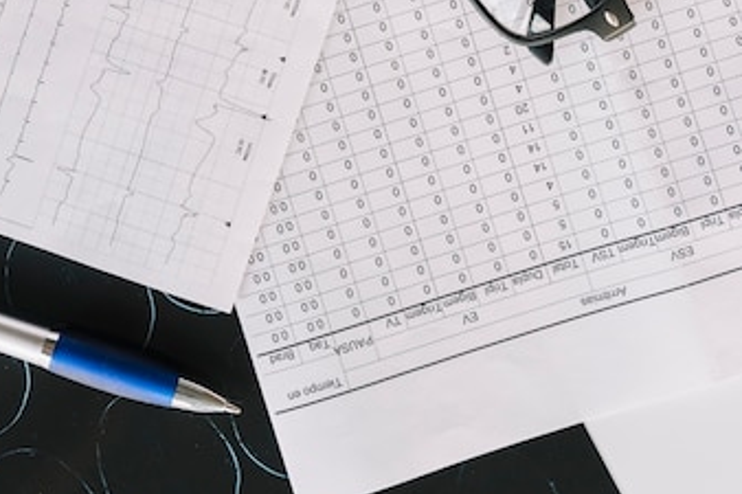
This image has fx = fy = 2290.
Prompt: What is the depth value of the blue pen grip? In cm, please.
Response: 67.9 cm

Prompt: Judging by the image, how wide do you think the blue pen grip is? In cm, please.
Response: 1.3 cm

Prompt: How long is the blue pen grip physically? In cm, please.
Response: 3.8 cm

